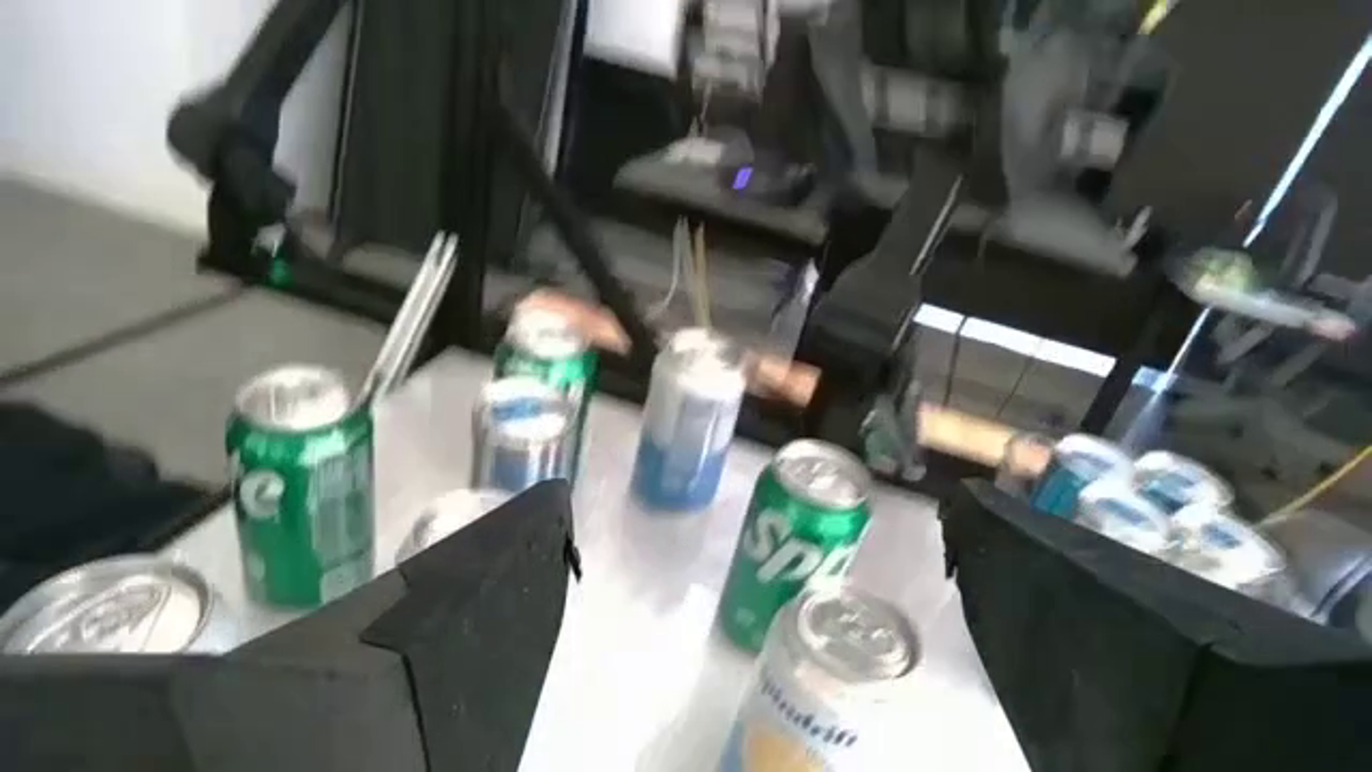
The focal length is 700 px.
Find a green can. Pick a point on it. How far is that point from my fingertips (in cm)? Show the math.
Where the fingertips would meet: at (769, 508), depth: about 10.9 cm
Green can: at (787, 535), depth: about 36.4 cm
Ahead = object depth - fingertip depth = 36.4 - 10.9 = 25.5 cm
Right of the fingertips: about 3.5 cm
Down from the fingertips: about 5.7 cm
Distance = sqrt(ahead^2 + right^2 + down^2) = sqrt(25.5^2 + 3.5^2 + 5.7^2) = 26.4 cm
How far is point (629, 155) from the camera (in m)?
2.940
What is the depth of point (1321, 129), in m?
2.588
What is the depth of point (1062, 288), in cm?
105.3
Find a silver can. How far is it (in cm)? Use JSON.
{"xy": [826, 665], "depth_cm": 26.8}
